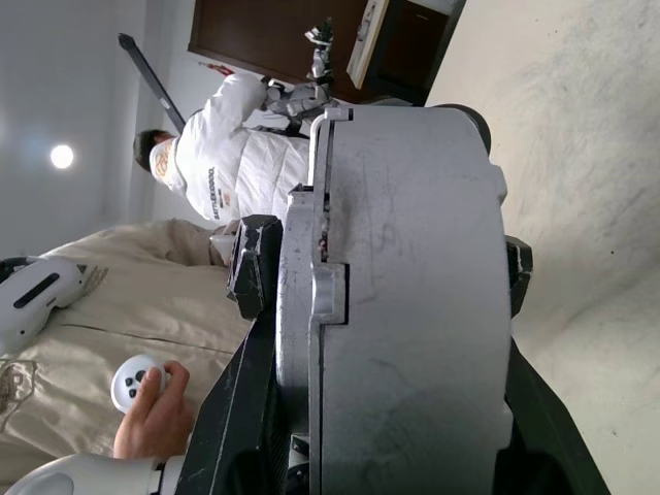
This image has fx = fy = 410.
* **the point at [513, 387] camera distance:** 7.0 centimeters
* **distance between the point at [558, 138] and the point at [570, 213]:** 5.8 centimeters
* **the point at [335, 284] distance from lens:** 5.9 centimeters
